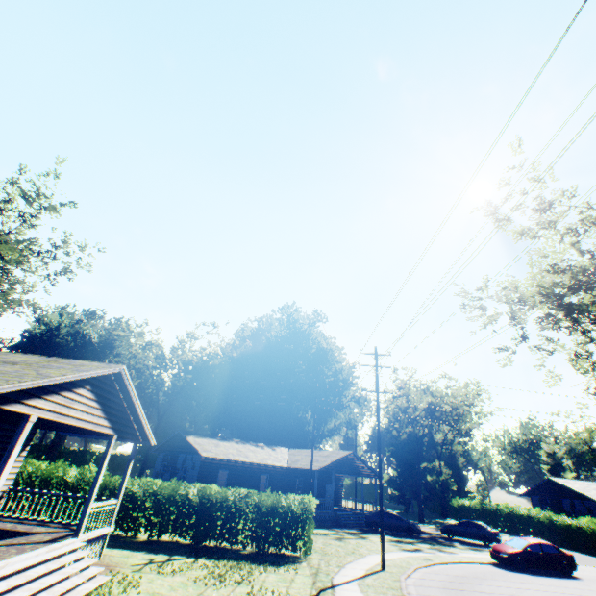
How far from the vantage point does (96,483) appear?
1170cm

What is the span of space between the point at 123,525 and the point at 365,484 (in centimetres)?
7472

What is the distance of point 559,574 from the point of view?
1959cm

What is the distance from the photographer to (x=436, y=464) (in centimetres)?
5772

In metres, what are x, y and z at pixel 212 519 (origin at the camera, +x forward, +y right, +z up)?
(16.39, -4.58, -11.98)

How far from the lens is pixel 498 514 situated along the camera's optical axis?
42.5 metres

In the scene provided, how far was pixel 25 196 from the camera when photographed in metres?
29.1

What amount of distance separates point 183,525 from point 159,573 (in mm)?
4930

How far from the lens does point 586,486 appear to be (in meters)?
37.5

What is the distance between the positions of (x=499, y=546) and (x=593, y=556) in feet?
58.5

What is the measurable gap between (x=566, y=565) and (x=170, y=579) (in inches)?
953

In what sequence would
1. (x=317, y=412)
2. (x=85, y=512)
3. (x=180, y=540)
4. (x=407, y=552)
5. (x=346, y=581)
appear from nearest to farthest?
(x=85, y=512), (x=346, y=581), (x=180, y=540), (x=407, y=552), (x=317, y=412)

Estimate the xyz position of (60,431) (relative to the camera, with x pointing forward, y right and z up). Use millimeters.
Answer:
(14617, -11465, -6486)

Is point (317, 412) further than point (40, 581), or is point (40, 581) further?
point (317, 412)

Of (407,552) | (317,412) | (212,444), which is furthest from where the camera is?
(317,412)

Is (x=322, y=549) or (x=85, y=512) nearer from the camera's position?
(x=85, y=512)

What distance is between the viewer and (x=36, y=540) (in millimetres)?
10274

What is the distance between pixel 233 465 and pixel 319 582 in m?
19.3

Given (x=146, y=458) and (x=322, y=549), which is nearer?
(x=322, y=549)

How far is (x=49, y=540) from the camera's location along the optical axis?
10450 mm

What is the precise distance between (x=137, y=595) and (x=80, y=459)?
74.2 meters

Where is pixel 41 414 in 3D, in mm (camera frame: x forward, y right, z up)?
(8565, -7237, -3341)

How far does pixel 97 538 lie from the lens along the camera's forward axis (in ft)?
40.1
